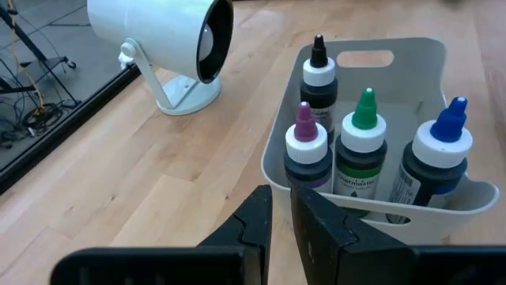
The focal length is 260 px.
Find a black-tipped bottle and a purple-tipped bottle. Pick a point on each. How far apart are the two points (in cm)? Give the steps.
Black-tipped bottle: pixel (319, 84), depth ≈ 22.8 cm
Purple-tipped bottle: pixel (308, 155), depth ≈ 16.5 cm
Difference across the image ≈ 6.5 cm
Depth difference = 22.8 - 16.5 = 6.3 cm
Distance = √(difference across the image² + depth difference²) = √(6.5² + 6.3²) = 9.1 cm
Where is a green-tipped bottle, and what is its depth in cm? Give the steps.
Location: (360, 143)
Opposite edges: (337, 138), (387, 147)
Apparent size = √((387 - 337)² + (147 - 138)²) = 51 px
Real size ≈ 3.3 cm
Depth = focal length · real size / apparent size = 260 · 3.3 / 51 = 16.8 cm
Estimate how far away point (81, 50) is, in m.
2.890
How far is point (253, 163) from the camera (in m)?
0.293
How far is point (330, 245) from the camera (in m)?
0.065
